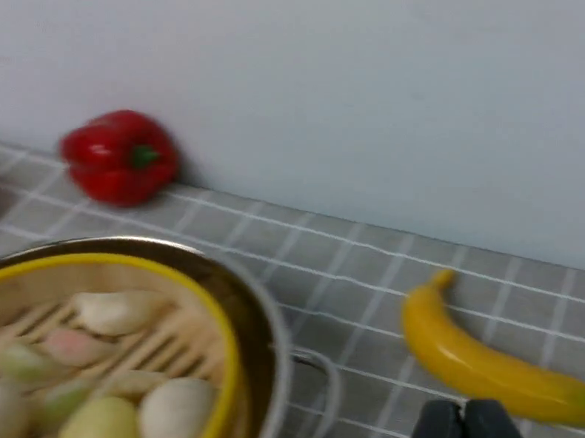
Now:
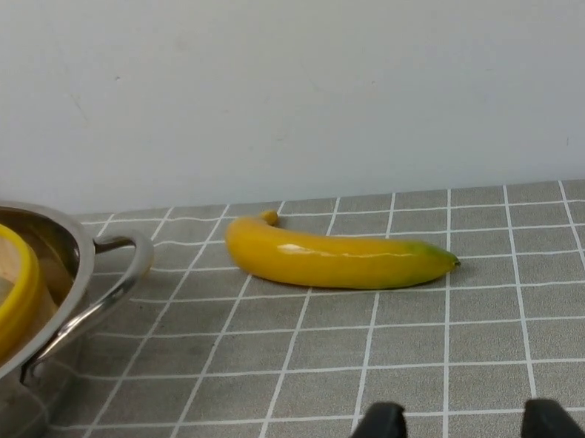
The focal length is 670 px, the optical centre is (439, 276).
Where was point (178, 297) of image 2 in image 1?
[348, 363]
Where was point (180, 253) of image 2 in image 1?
[356, 297]
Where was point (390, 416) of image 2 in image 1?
on the gripper
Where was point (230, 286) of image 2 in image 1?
[394, 362]
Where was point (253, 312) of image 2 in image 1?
[410, 408]
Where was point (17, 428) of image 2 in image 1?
out of view
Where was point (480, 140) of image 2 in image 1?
out of view
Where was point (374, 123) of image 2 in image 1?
[567, 209]
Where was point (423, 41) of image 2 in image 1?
out of view
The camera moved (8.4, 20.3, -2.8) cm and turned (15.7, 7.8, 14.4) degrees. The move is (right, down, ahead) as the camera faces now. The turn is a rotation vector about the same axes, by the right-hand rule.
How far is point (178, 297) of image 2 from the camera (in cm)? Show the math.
In image 1: (348, 363)
Lens distortion: small
With the camera's turn undone = (348, 363) rotated by (-15.7, -7.8, -14.4) degrees = (294, 601)
Disparity in y = 601 - 297 = 304 px
Pixels from centre = 601 - 276 = 325 px
Depth = (focal length * move down - pixels from centre * move ahead) / disparity = (670 * 20.3 - 325 * (-2.8)) / 304 = (13601 - (-910)) / 304 = 14511 / 304 = 47.7 cm
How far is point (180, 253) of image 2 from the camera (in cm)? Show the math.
In image 1: (356, 297)
Lens distortion: small
With the camera's turn undone = (356, 297) rotated by (-15.7, -7.8, -14.4) degrees = (287, 523)
Disparity in y = 523 - 253 = 270 px
Pixels from centre = 523 - 276 = 247 px
Depth = (focal length * move down - pixels from centre * move ahead) / disparity = (670 * 20.3 - 247 * (-2.8)) / 270 = (13601 - (-691.6)) / 270 = 14292.6 / 270 = 52.9 cm
